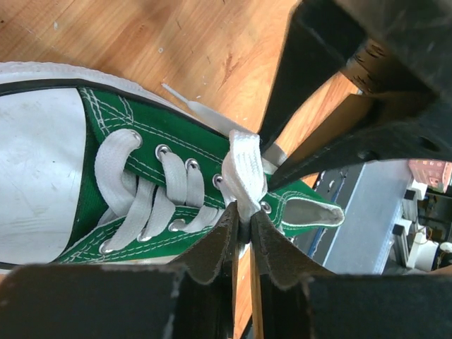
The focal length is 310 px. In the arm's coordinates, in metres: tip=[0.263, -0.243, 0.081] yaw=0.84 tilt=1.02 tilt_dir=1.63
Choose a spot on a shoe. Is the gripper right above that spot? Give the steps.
Shoe: pixel (91, 178)
Where the gripper would land: (214, 198)
Gap right in the picture ≈ -0.058 m
Gap up in the picture ≈ 0.020 m
Picture right, in the arm's axes = (cos(yaw), sin(yaw)) = (cos(0.84), sin(0.84)) = (0.667, 0.745)
Picture up, in the arm's axes = (-sin(yaw), cos(yaw)) = (-0.745, 0.667)
Move = gap right × picture right + gap up × picture up = -0.058 × (0.667, 0.745) + 0.020 × (-0.745, 0.667) = (-0.054, -0.030) m
Target = tip + move = (0.263, -0.243) + (-0.054, -0.030) = (0.209, -0.273) m
Length of the move = √((-0.054)² + (-0.030)²) = 0.062 m
Lined up (within 0.02 m)? 0.062 ≥ 0.02, so no
